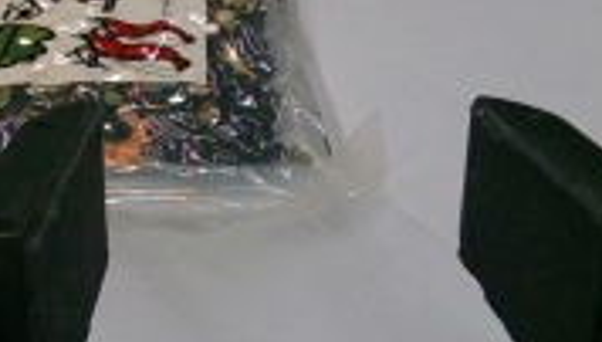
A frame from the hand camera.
Compared to the spot at pixel (18,309), how much farther from the lens is the spot at pixel (397,198)? In centimeters, please. A rough figure will do. 15 cm
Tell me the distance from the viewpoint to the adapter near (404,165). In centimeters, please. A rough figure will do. Not visible
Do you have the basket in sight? No
Depth check: is the bag near (69,35) in front of the spot at pixel (451,255) from the camera's point of view? No
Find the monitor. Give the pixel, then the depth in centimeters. Not in view
